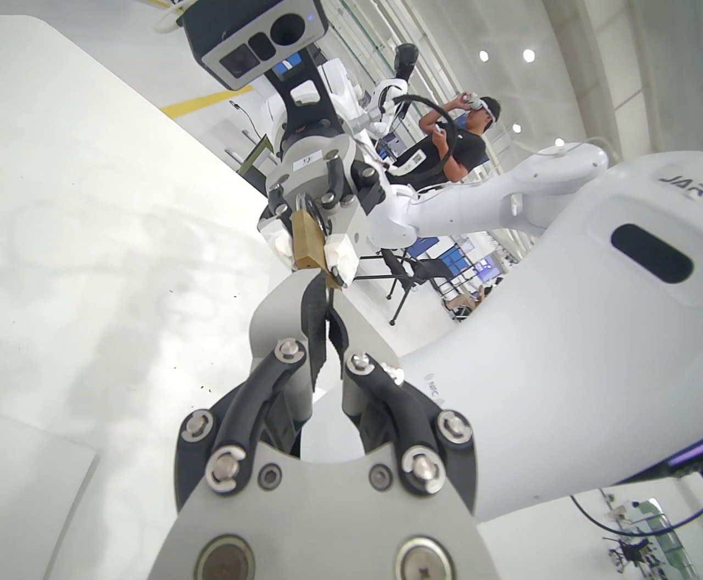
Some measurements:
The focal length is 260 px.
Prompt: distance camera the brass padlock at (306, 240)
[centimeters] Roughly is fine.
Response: 13

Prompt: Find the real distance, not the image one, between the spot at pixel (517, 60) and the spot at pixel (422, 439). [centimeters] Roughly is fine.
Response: 599

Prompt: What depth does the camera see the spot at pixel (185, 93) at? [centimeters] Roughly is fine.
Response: 216

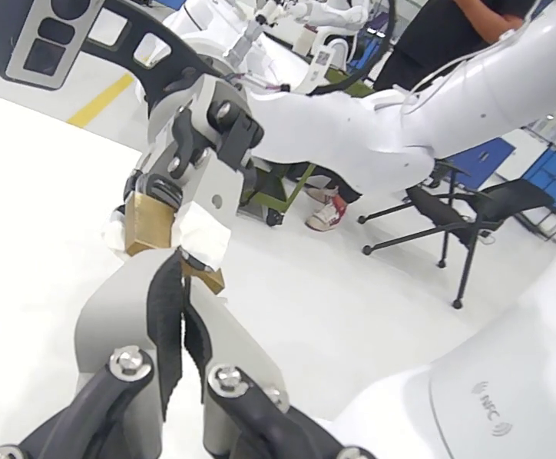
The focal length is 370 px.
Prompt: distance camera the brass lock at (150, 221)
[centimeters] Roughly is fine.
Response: 14

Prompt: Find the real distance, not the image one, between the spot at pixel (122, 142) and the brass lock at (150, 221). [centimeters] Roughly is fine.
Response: 218

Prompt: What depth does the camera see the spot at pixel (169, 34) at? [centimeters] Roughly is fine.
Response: 22

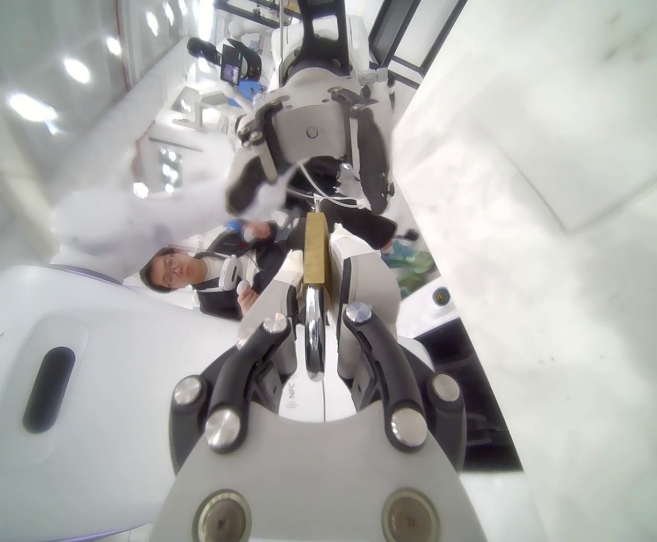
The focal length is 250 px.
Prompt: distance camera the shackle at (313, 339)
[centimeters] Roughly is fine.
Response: 10

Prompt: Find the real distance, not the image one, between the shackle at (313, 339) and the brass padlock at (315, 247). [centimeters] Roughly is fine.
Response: 4

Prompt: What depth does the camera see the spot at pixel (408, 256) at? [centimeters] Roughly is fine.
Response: 115

